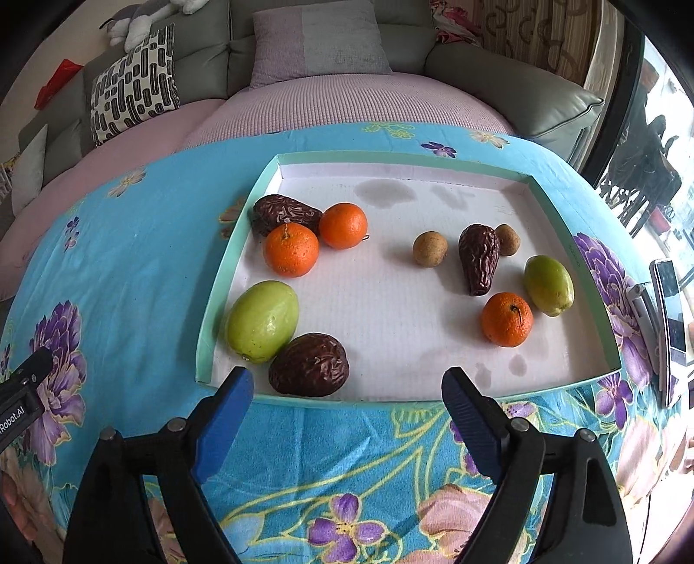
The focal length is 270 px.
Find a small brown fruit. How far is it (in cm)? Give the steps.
Pixel: (430, 247)
Endpoints: (430, 231), (430, 267)
Size in the image = 267 - 231 = 36 px
Actual size ≈ 2.6 cm
Distance from the camera = focal length · actual size / size in the image = 270 · 2.6 / 36 = 19.5 cm
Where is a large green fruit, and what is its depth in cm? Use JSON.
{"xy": [263, 318], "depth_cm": 13.6}
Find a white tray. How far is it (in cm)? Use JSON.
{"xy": [406, 322], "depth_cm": 17.0}
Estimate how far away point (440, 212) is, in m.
0.228
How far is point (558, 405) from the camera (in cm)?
13.3
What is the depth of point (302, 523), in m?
0.105
